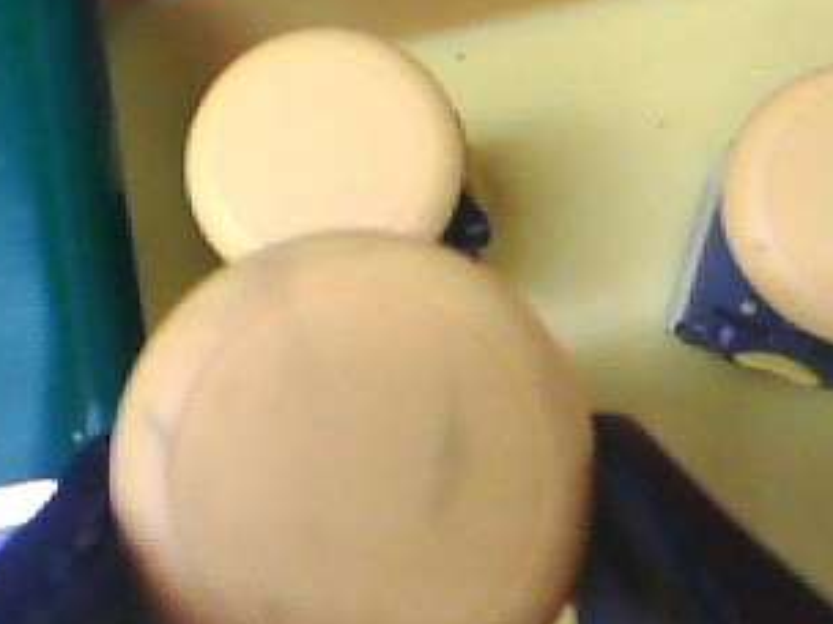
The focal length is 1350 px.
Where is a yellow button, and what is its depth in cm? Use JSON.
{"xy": [352, 442], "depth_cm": 10.0}
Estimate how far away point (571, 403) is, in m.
0.10
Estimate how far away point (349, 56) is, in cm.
18.5
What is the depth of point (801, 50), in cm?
25.8
